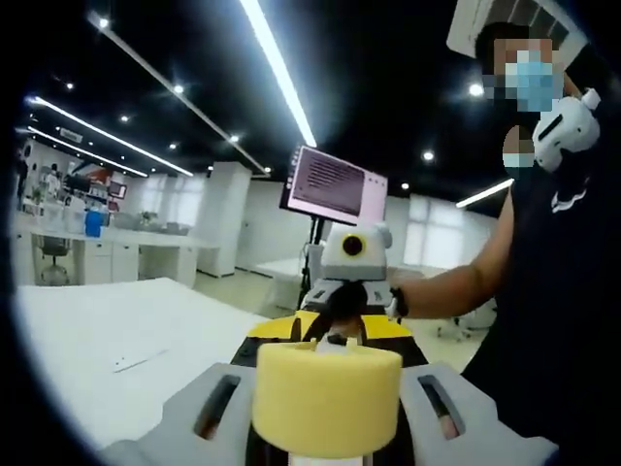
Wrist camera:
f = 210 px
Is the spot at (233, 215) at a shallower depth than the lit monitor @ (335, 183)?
nope
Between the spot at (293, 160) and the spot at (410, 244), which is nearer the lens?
The spot at (293, 160), it seems.
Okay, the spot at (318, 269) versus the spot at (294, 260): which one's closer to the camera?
The closer one is the spot at (318, 269).
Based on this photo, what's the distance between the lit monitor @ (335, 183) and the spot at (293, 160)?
Approximately 0.8 feet.
